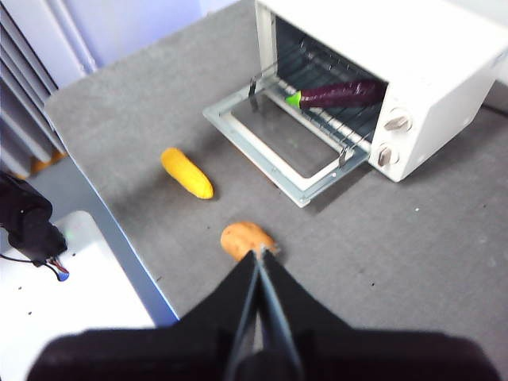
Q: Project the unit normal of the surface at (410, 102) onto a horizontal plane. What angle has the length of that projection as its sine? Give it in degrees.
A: 89
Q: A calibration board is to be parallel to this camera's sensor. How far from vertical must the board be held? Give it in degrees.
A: 57
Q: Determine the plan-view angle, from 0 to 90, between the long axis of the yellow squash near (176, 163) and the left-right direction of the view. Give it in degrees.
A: 49
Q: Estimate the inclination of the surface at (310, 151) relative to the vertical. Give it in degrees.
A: 89
